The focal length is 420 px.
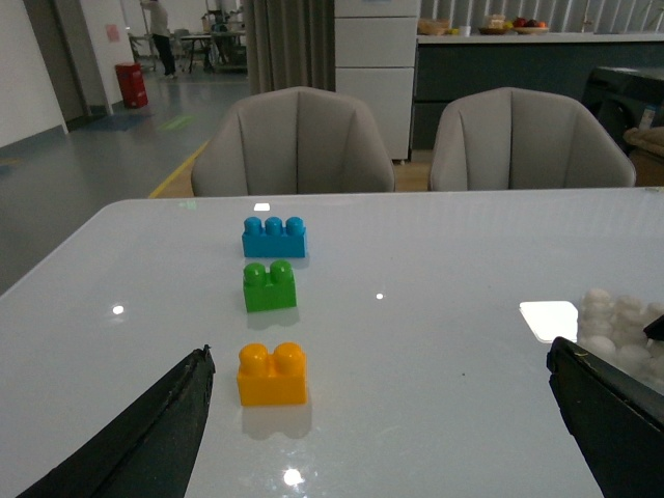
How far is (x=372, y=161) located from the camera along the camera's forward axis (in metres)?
0.96

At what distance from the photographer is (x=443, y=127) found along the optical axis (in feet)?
3.33

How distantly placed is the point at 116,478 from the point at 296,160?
1023 millimetres

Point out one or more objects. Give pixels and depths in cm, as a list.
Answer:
- yellow block [273,374]: 37.8 cm

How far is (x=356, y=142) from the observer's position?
3.199 feet

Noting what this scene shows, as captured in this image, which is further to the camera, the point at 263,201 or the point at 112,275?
the point at 263,201

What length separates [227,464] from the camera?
35.0 centimetres

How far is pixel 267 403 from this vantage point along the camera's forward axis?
0.40 metres

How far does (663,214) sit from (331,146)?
69.2 centimetres

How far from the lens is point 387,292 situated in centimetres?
56.5

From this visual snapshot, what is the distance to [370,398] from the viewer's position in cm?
40.7

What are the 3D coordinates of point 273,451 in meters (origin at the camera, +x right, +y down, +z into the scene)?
(-0.051, 0.171, 0.359)

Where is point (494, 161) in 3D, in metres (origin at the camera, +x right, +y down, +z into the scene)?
(0.404, -0.234, 1.028)

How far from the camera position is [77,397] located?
1.370ft

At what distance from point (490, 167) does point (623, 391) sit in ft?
3.40

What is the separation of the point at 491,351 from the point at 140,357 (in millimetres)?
393

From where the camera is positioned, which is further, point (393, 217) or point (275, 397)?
point (393, 217)

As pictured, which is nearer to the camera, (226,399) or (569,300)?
(226,399)
